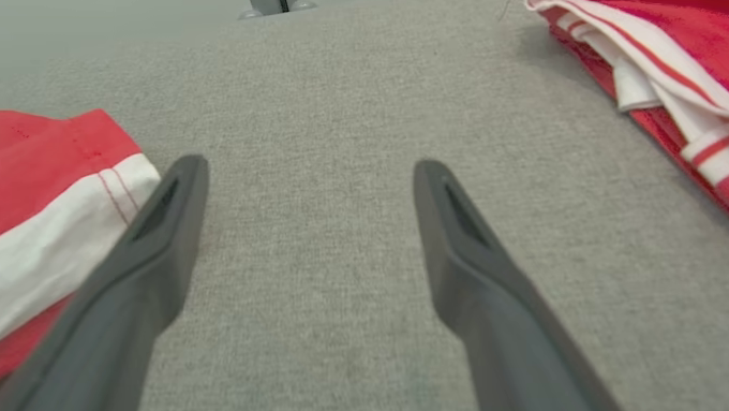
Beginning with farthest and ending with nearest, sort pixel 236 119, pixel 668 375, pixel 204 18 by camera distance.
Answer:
pixel 204 18 → pixel 236 119 → pixel 668 375

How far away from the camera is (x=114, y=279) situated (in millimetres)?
77

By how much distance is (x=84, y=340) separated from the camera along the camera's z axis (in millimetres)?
68

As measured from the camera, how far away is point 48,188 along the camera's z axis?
0.559 ft

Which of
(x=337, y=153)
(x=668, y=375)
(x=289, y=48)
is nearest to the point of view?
(x=668, y=375)

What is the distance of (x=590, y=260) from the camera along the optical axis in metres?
0.175

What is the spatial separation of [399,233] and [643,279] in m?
0.076

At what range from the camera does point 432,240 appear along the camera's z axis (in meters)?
0.093

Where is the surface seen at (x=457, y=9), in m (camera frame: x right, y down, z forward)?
(0.057, -0.121, 0.318)

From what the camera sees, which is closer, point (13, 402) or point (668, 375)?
point (13, 402)

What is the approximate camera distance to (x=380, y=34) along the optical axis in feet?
1.003

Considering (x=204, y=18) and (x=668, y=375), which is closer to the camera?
(x=668, y=375)

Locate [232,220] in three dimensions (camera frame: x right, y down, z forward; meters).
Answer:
(-0.052, 0.006, 0.204)

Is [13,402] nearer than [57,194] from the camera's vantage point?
Yes

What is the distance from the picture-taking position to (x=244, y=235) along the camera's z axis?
197mm

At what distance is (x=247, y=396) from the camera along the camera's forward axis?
15.6 cm

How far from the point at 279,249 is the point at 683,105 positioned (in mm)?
154

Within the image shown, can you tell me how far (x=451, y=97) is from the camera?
9.61 inches

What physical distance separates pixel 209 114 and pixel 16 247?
12.7 centimetres

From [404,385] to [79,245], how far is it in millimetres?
107

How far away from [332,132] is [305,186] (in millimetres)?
36

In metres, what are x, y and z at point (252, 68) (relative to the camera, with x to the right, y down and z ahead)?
(-0.065, -0.080, 0.295)

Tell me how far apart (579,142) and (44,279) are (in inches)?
7.73
